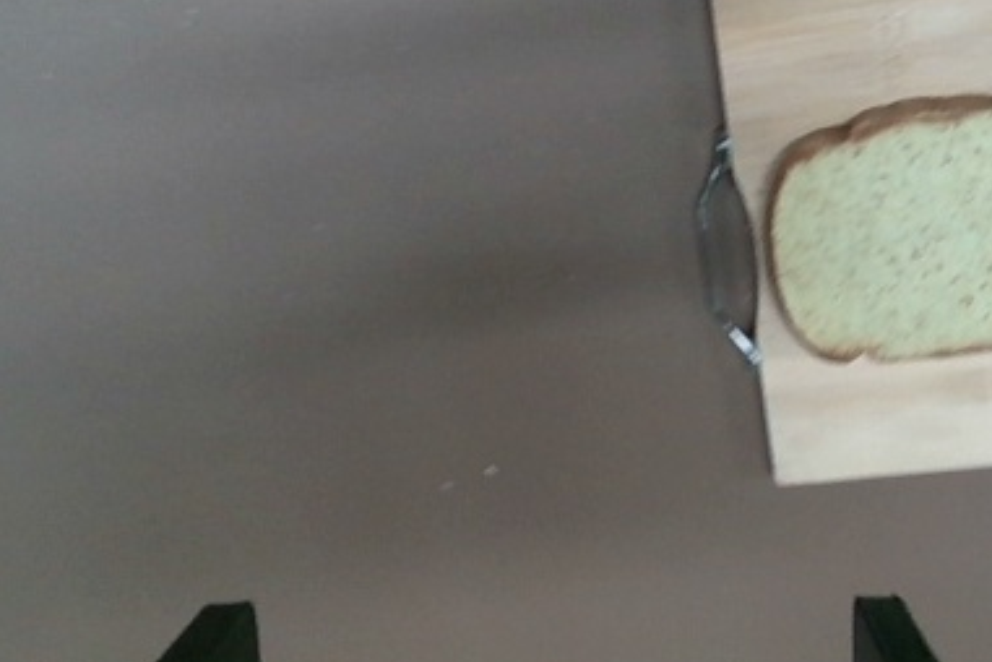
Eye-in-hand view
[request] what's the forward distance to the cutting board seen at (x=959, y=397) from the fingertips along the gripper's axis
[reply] 11.5 in.
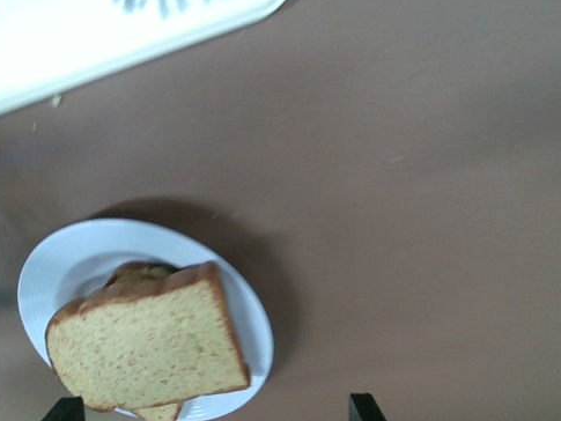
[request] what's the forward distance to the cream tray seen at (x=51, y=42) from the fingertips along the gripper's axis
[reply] 5.8 in.
